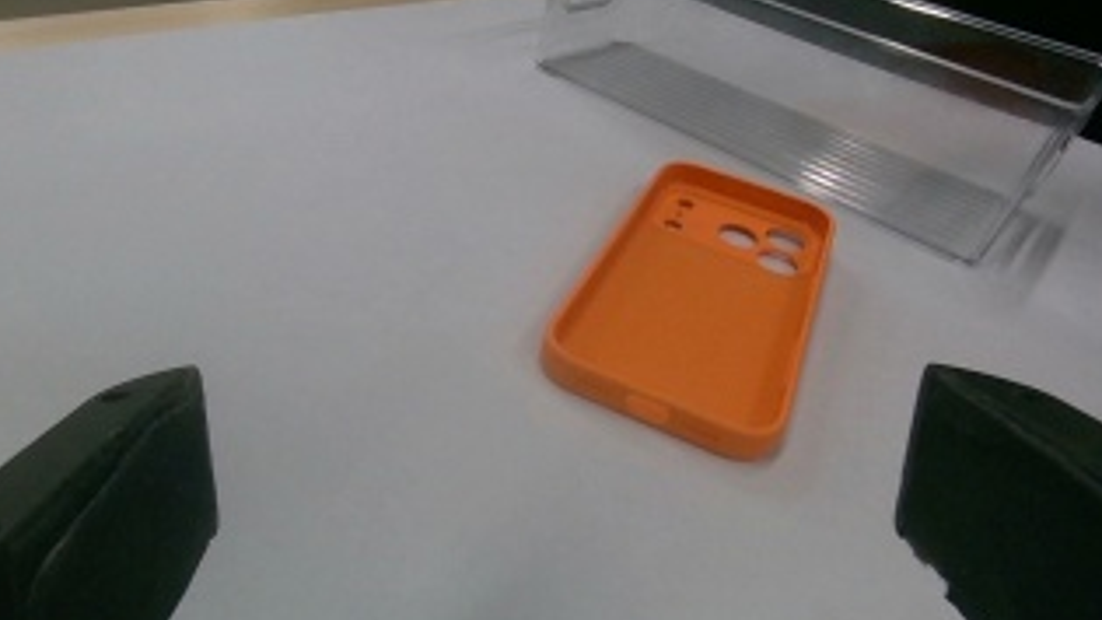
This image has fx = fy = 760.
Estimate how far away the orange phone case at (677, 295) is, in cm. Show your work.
Real size ~ 7.6 cm
Edges: (594, 265), (804, 342)
Apparent size = sqrt((804 - 594)**2 + (342 - 265)**2) = 224 px
Distance from the camera = focal length * real size / apparent size = 760 * 7.6 / 224 = 25.8 cm
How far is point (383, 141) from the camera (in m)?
0.337
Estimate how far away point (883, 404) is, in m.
0.244
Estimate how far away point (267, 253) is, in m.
0.260
